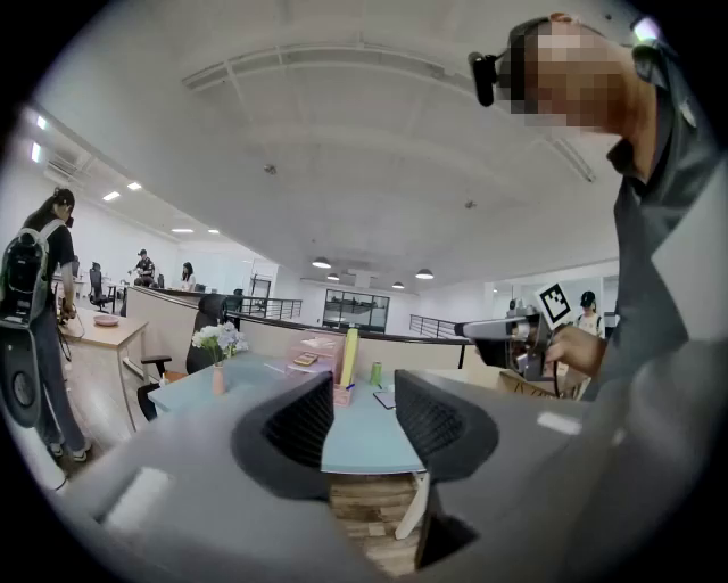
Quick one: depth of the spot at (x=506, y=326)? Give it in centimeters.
22 cm
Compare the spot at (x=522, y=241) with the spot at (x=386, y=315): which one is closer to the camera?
The spot at (x=522, y=241)
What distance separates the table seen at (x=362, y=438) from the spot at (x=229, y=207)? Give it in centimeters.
374 cm
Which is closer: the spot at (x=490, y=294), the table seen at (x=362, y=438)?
The table seen at (x=362, y=438)
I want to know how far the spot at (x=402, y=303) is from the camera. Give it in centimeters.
779 cm
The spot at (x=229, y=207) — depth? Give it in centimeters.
245 cm
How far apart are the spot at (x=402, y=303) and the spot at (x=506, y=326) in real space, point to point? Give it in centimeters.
773 cm
